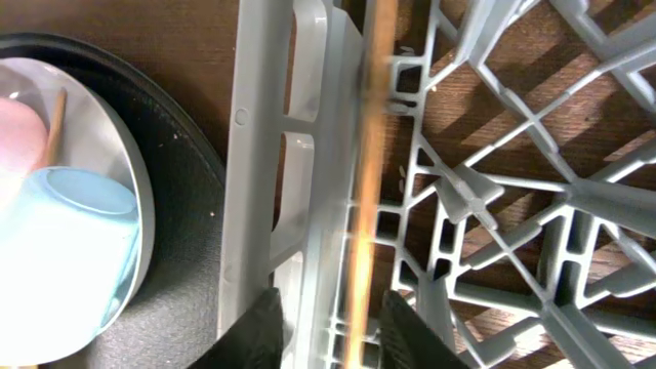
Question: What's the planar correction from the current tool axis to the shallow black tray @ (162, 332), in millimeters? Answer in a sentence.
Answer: Aligning the claw with the shallow black tray @ (162, 332) in gripper coordinates takes 110 mm left and 112 mm down.

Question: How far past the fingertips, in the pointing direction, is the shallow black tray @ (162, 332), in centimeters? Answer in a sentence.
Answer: Depth-wise, along the approach, the shallow black tray @ (162, 332) lies in front of the fingers by 8.8 cm.

